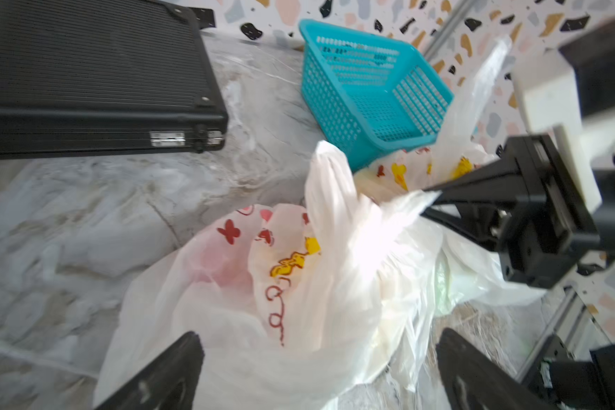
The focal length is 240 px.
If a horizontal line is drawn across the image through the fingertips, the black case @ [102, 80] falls above it.
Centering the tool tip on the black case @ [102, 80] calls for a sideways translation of 21.6 cm left.
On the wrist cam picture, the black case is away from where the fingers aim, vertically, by 8.8 cm up.
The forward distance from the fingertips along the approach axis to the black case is 20.1 cm.
